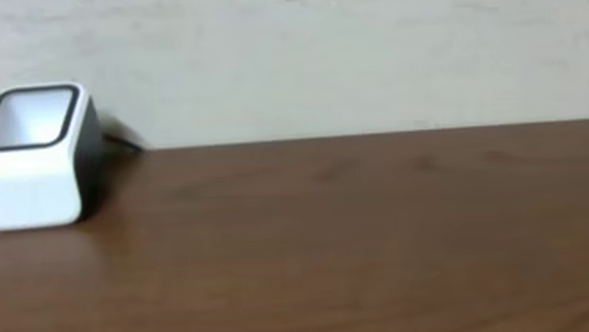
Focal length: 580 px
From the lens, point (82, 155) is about 50.9 centimeters away.
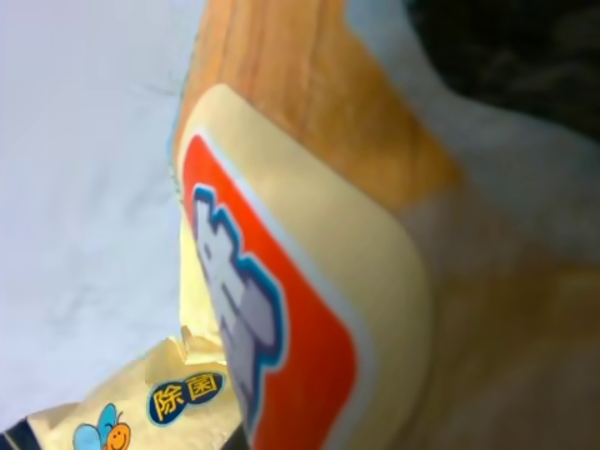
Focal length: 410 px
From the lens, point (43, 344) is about 30.9 centimeters away.
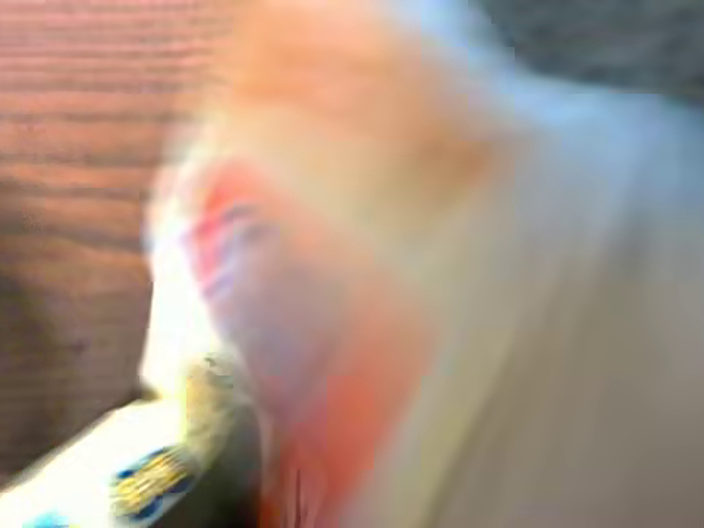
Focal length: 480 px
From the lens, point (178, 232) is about 15.2 centimeters away.
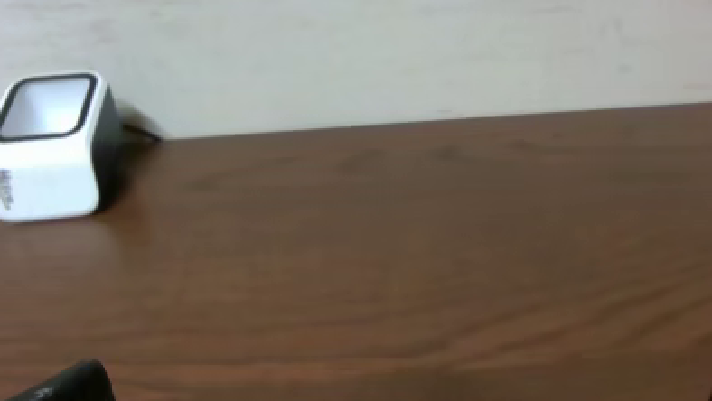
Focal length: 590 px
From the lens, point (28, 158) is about 46.3 centimeters away.
